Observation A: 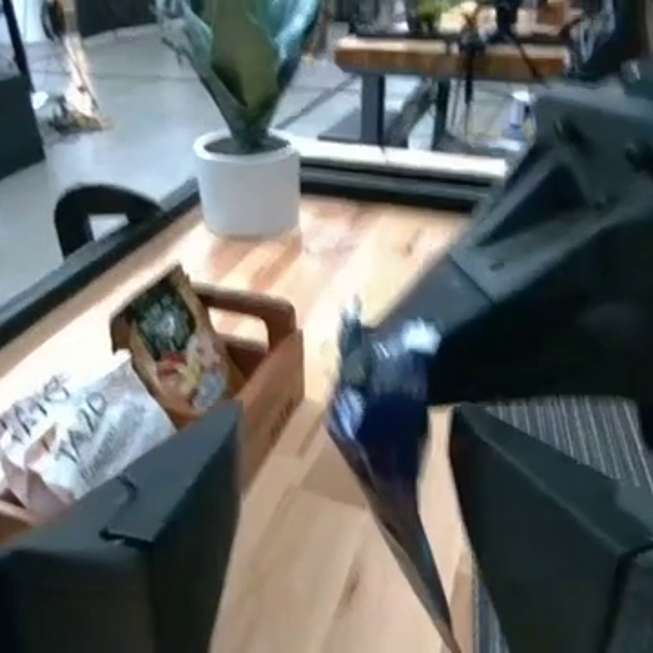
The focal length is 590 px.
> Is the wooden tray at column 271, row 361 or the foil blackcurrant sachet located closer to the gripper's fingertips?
The foil blackcurrant sachet.
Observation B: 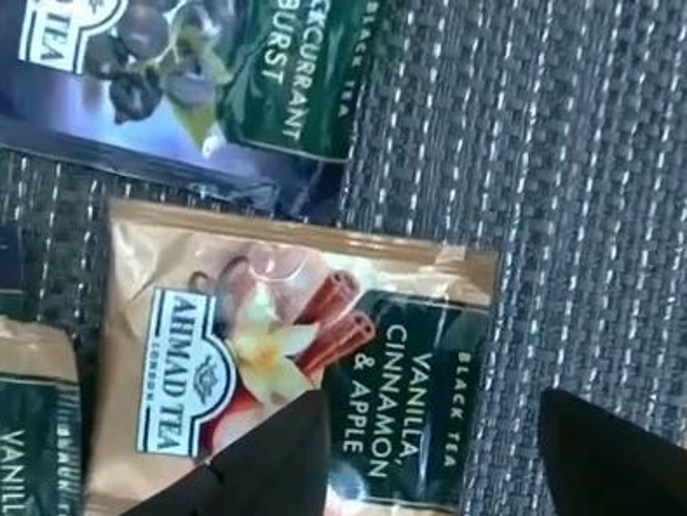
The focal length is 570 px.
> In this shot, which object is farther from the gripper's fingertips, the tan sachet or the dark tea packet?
The dark tea packet.
